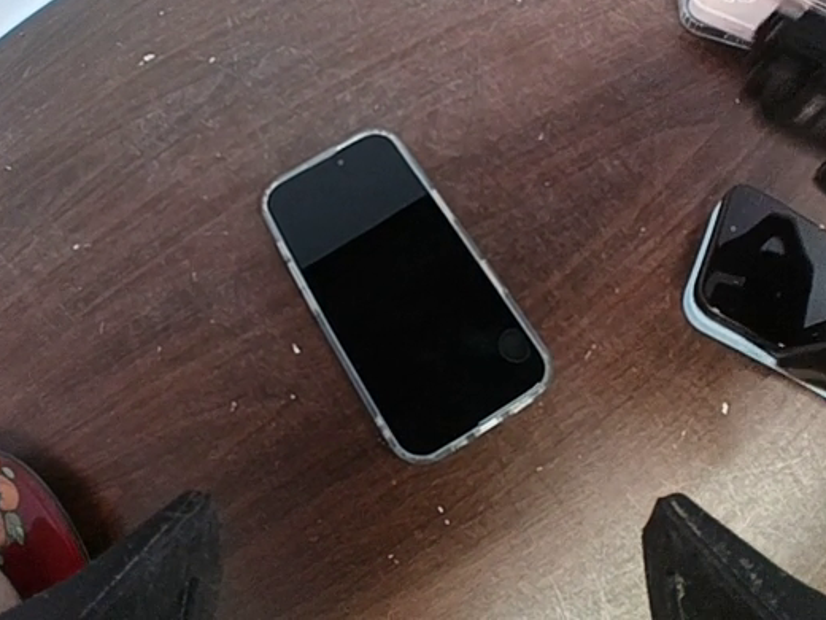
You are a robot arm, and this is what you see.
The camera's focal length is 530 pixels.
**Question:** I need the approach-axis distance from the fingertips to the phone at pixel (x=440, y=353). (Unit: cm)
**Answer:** 12.0

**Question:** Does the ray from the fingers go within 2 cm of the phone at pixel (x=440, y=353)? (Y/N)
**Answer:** N.

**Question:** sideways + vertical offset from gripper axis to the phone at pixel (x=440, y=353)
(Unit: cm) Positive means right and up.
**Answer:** (0.3, -4.1)

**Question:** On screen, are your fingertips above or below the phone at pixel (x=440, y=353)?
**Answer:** Below.

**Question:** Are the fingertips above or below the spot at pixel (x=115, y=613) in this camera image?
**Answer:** Above.

